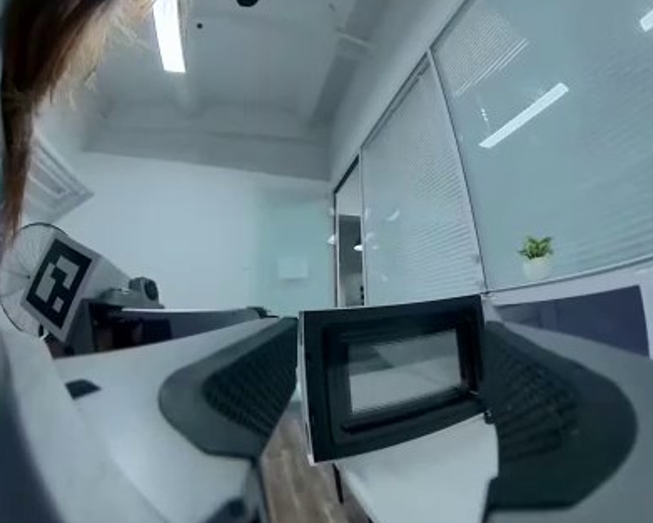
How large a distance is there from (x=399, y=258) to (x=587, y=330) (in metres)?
0.998

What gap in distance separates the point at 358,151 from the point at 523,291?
1927 mm

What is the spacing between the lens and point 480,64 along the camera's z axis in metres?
0.672

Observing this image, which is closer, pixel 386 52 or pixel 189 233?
pixel 386 52

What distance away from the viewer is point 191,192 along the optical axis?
2560 millimetres

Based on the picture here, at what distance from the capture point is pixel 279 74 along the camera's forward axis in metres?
2.260

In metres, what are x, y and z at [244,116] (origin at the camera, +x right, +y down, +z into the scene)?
(-1.104, -1.752, 2.826)

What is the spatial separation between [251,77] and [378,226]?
7.323 feet

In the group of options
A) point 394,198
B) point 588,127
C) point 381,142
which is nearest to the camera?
point 588,127

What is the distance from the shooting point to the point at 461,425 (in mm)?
399

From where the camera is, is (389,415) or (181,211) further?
(181,211)

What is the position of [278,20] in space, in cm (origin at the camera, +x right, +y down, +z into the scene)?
(-55.3, -205.8, 162.1)

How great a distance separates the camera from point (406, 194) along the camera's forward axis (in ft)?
4.229

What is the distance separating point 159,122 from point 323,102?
204.4cm

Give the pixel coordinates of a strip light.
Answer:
(169, 22)

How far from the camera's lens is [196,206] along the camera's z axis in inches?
100.29

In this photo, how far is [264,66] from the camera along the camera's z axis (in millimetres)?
2149

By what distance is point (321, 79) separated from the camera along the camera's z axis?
222.7 cm
